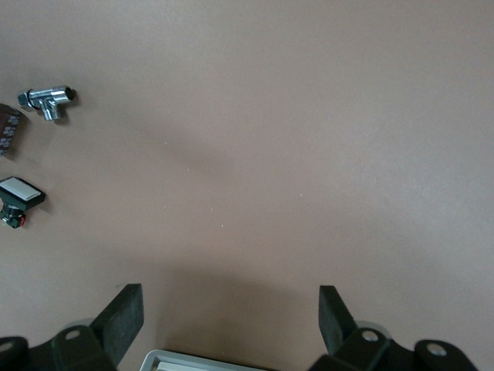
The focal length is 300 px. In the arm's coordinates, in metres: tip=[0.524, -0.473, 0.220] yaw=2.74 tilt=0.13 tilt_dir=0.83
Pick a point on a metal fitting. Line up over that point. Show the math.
Metal fitting: at (47, 100)
Spot straight below the gripper: (249, 200)
Offset right in the picture ≈ -0.236 m
Offset up in the picture ≈ 0.128 m
Picture right, in the arm's axes = (cos(yaw), sin(yaw)) = (cos(2.74), sin(2.74)) = (-0.920, 0.391)
Picture up, in the arm's axes = (-sin(yaw), cos(yaw)) = (-0.391, -0.920)
Move = offset right × picture right + offset up × picture up = -0.236 × (-0.920, 0.391) + 0.128 × (-0.391, -0.920) = (0.167, -0.210) m
New position = tip + move = (0.524, -0.473) + (0.167, -0.210) = (0.691, -0.683) m
Length of the move = √(0.167² + (-0.210)²) = 0.268 m
Lined up before moving (within 0.02 m)? 0.268 ≥ 0.02, so no
